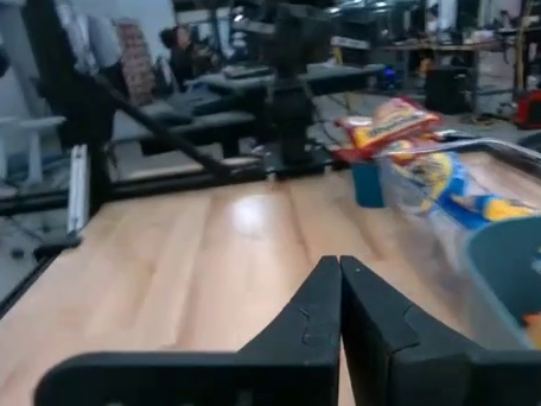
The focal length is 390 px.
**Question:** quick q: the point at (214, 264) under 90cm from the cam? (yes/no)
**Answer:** Yes

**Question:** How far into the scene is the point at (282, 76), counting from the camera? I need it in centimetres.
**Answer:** 62.7cm

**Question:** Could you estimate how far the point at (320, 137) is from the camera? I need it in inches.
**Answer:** 29.0in

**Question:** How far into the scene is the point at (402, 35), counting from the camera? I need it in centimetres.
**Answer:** 487.7cm

